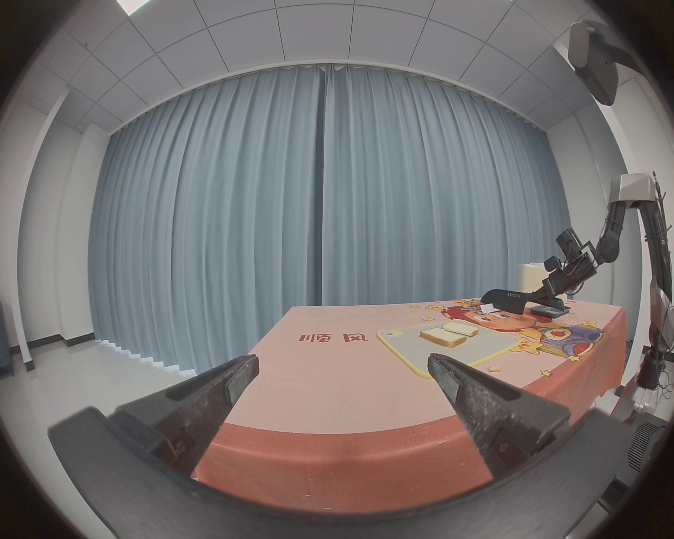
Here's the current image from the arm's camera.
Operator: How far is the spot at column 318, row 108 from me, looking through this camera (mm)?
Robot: 1165
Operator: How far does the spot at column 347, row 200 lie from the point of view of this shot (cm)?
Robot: 117.7
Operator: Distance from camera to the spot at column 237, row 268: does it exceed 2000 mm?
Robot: Nope
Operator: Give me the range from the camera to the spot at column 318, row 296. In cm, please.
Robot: 116.9
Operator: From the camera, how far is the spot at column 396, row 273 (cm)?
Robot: 119.5
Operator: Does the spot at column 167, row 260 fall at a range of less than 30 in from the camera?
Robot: Nope
